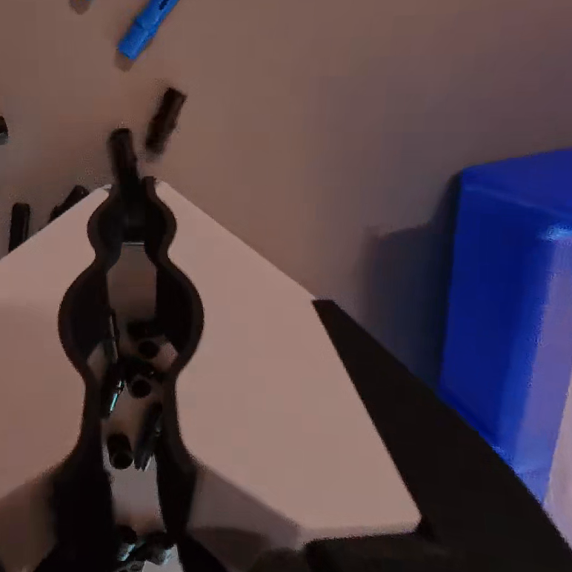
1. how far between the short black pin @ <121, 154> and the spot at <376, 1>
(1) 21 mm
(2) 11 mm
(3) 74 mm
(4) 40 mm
(3)
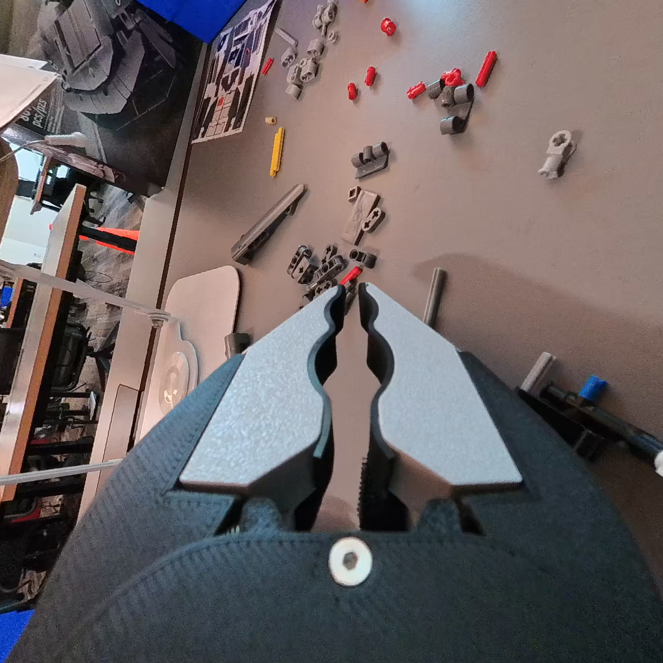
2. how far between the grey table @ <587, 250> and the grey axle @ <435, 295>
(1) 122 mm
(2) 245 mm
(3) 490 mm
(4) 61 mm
(4)
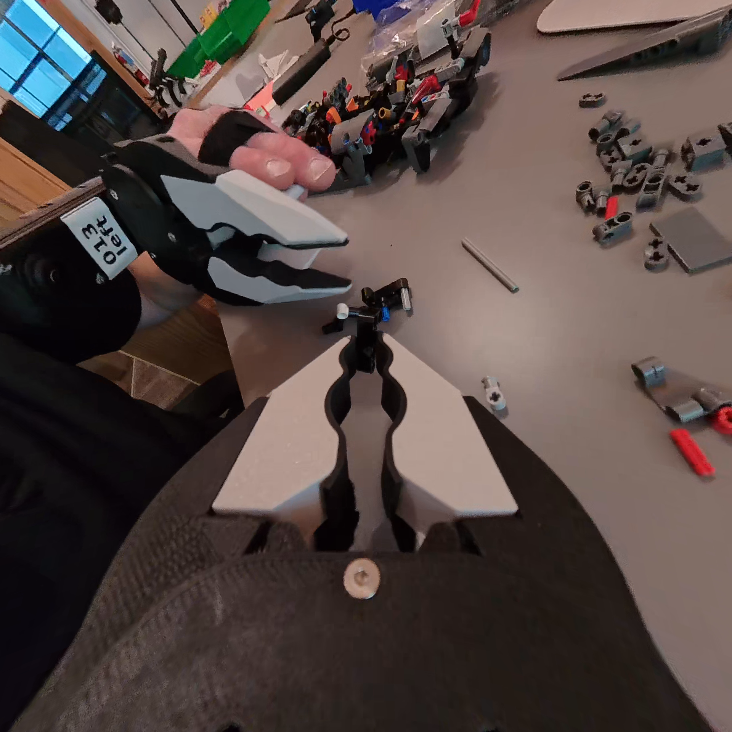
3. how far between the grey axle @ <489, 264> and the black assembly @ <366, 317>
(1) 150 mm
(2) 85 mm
(2)
